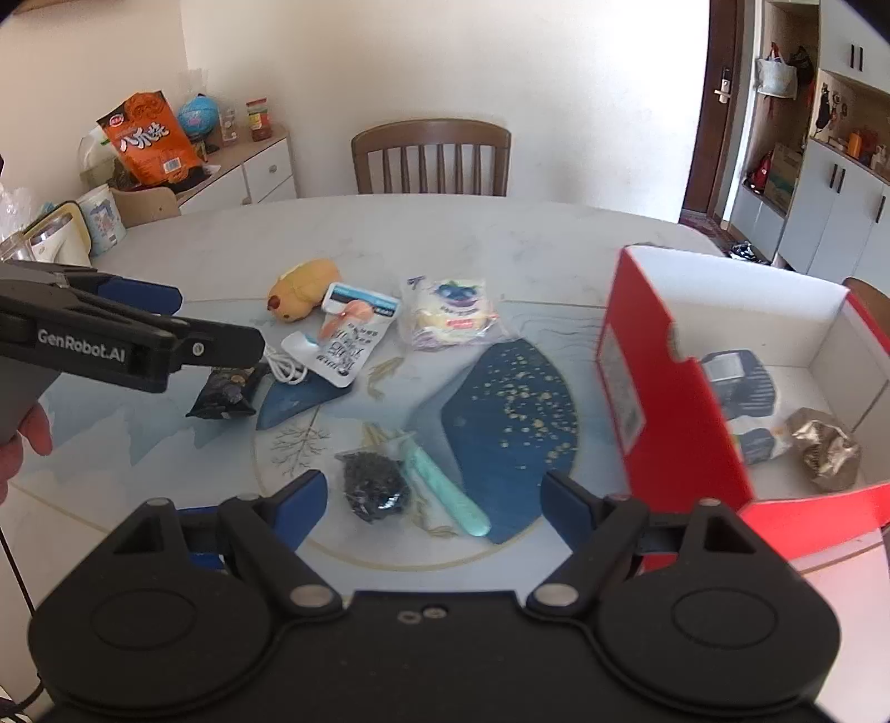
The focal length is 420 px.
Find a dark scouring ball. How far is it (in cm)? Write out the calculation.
Location: (374, 487)
Edge pixels: (344, 492), (401, 473)
Size in the image = sqrt((401 - 344)**2 + (492 - 473)**2) = 60 px
Physical size ~ 3.5 cm
Distance = focal length * physical size / size in the image = 420 * 3.5 / 60 = 24.5 cm
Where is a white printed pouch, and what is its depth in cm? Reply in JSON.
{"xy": [342, 339], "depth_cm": 34.3}
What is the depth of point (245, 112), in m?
1.03
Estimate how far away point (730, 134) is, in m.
2.00
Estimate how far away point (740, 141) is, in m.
1.91
